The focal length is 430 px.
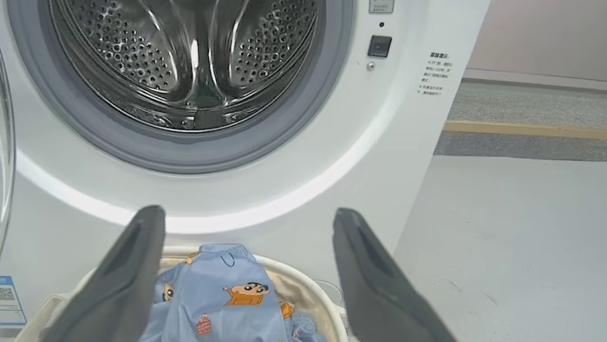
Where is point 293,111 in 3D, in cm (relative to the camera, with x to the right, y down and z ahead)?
(-1.2, -6.6, 48.3)

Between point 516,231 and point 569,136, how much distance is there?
53.9 cm

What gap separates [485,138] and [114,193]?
117.2 cm

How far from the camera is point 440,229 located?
3.357ft

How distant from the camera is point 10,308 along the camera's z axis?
0.54 meters

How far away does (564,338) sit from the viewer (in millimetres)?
799

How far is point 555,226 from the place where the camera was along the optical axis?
112.1 centimetres

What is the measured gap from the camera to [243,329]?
412 millimetres

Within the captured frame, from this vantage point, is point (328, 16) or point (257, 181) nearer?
point (328, 16)

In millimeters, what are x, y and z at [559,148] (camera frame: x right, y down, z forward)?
(820, -70, 1432)

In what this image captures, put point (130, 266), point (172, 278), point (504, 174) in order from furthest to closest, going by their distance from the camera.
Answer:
1. point (504, 174)
2. point (172, 278)
3. point (130, 266)

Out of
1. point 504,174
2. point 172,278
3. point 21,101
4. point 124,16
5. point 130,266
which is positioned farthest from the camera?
point 504,174

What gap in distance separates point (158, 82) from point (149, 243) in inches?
29.85

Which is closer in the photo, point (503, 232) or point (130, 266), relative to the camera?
point (130, 266)

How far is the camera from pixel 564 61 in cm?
169.7

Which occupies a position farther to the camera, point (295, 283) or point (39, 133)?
point (295, 283)

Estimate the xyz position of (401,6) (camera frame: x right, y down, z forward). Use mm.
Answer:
(98, -165, 438)

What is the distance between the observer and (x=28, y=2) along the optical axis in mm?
364

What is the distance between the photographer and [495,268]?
935mm

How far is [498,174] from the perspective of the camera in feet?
4.31

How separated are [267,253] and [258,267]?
0.07 meters

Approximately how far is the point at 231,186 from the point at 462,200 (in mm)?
807

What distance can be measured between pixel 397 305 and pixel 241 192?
1.521ft
